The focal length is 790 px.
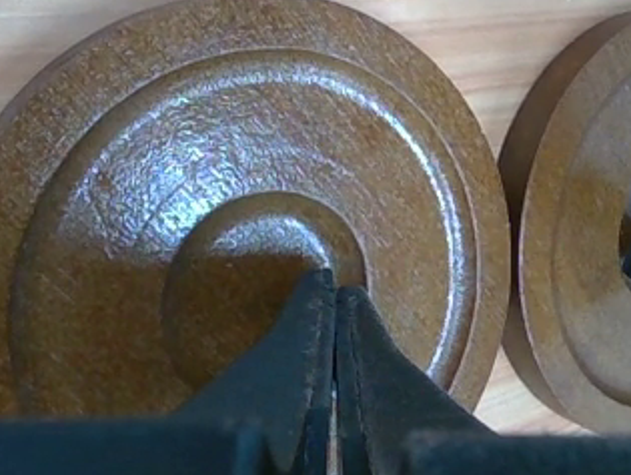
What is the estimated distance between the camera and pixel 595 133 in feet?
0.573

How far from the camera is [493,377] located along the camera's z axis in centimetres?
18.4

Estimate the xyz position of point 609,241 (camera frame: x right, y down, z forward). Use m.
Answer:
(0.070, 0.001, 0.184)

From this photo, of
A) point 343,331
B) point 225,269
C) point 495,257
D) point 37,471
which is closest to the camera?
point 37,471

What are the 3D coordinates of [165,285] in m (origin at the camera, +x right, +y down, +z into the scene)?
(-0.025, 0.008, 0.134)

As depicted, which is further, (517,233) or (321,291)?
(517,233)

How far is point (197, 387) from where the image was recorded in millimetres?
141

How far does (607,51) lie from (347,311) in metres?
0.094

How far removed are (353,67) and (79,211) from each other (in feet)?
0.177

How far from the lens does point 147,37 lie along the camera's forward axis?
0.408ft

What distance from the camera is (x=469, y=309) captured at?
6.39 inches

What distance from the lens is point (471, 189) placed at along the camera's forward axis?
0.158 m

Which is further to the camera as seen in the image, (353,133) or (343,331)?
(353,133)

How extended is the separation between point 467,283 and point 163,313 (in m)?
0.063

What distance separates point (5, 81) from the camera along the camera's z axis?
12.5 centimetres

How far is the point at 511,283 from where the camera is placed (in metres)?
0.172

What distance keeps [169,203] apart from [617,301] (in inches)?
4.56

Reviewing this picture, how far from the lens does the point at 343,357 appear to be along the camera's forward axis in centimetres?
10.4

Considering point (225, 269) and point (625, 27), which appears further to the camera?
point (625, 27)

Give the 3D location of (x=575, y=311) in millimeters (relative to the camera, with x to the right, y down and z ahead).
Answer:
(61, 17, 182)

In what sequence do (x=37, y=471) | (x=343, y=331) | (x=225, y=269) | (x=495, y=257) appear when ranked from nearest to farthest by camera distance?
(x=37, y=471)
(x=343, y=331)
(x=225, y=269)
(x=495, y=257)

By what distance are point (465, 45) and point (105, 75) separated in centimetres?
8.0

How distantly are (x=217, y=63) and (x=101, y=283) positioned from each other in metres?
0.041
